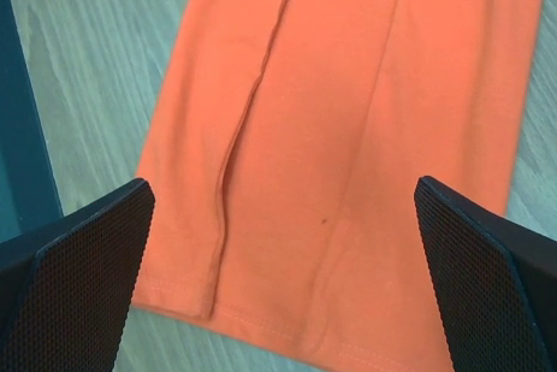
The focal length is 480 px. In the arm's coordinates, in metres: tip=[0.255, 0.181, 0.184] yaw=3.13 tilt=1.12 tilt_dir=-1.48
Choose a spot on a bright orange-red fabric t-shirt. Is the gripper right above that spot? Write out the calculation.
Bright orange-red fabric t-shirt: pixel (350, 62)
Spot straight below the gripper: (348, 218)
Error right in the image: about 0.006 m
Error up in the image: about 0.106 m
Image right, in the arm's axes = (cos(yaw), sin(yaw)) = (cos(3.13), sin(3.13)) = (-1.000, 0.012)
Image up, in the arm's axes = (-sin(yaw), cos(yaw)) = (-0.012, -1.000)
Move = error right * image right + error up * image up = 0.006 * (-1.000, 0.012) + 0.106 * (-0.012, -1.000) = (-0.007, -0.106) m
Goal = tip + move = (0.255, 0.181) + (-0.007, -0.106) = (0.248, 0.075) m
Length of the move = sqrt((-0.007)^2 + (-0.106)^2) = 0.106 m
Lined up (within 0.02 m)? 0.106 >= 0.02, so no
